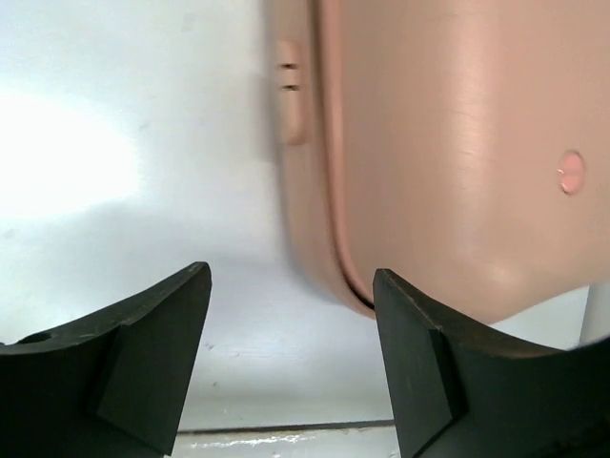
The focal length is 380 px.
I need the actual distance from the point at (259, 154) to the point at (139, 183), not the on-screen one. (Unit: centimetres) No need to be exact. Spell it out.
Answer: twelve centimetres
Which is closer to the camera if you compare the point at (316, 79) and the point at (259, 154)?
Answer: the point at (316, 79)
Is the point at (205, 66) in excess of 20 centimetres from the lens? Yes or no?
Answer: yes
